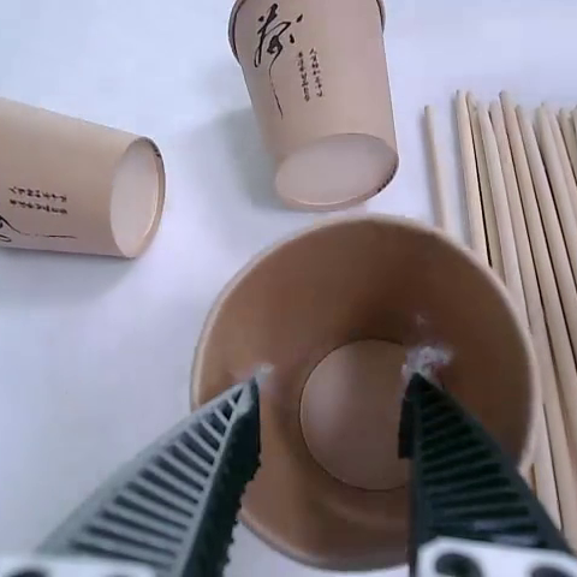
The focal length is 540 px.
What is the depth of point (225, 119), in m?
0.293
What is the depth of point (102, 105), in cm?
31.6
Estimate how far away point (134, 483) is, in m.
0.094
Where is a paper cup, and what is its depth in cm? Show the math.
Pixel: (5, 173)
Edge pixels: (29, 248), (38, 109)
Size in pixels = √((38 − 29)² + (248 − 109)²) = 139 px
True size ≈ 5.8 cm
Depth = focal length × true size / size in pixels = 540 × 5.8 / 139 = 22.5 cm
